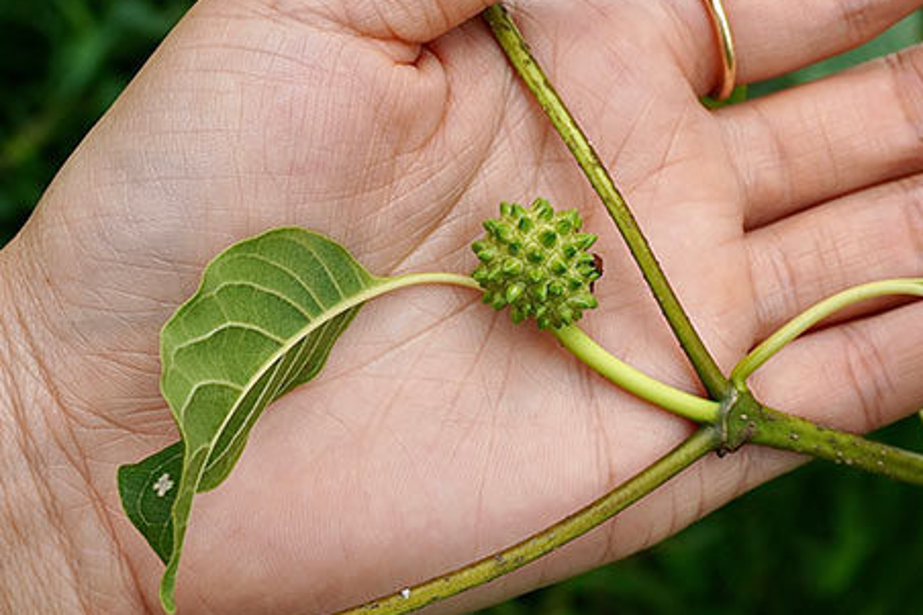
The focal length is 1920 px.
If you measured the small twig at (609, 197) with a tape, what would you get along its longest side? 63 millimeters
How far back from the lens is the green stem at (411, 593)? 239 millimeters
